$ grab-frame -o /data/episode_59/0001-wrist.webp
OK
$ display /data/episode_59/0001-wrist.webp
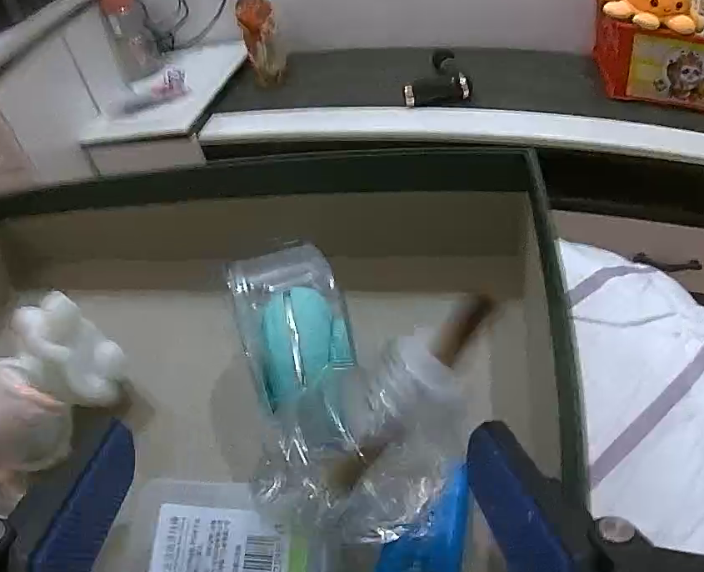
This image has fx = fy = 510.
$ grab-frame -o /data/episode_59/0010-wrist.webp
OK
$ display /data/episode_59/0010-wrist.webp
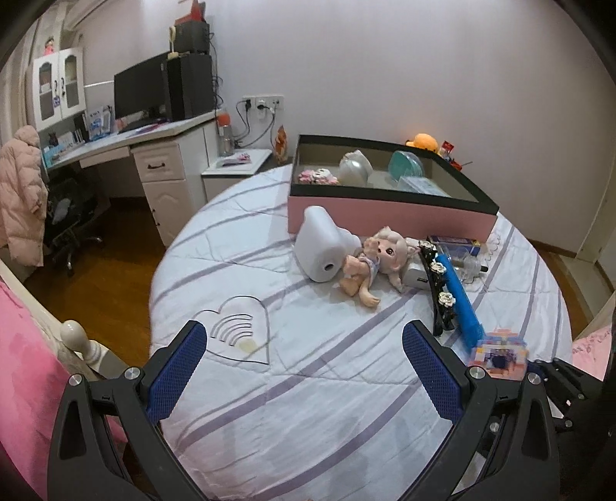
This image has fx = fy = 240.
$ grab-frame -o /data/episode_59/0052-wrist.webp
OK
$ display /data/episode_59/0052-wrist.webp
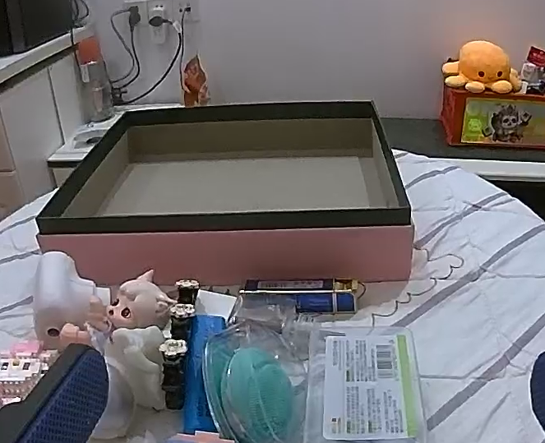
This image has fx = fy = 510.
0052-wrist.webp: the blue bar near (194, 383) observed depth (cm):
26.5
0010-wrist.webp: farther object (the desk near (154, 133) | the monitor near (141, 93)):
monitor
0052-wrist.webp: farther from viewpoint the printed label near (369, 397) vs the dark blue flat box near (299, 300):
dark blue flat box
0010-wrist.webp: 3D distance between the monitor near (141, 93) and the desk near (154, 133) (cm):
59.7
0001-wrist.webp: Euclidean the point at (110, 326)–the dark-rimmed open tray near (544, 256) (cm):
19.4
